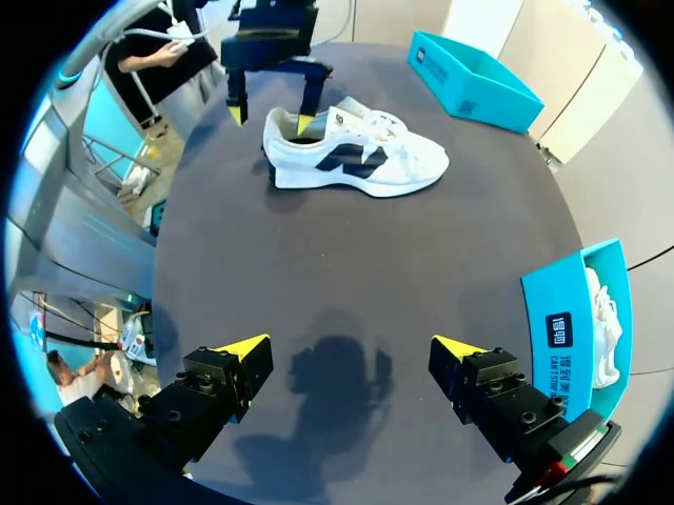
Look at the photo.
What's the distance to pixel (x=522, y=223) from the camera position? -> Approximately 345 mm.
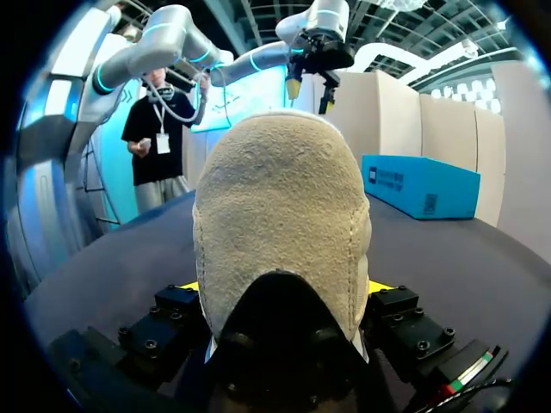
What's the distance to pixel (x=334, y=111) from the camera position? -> Approximately 1623 mm.
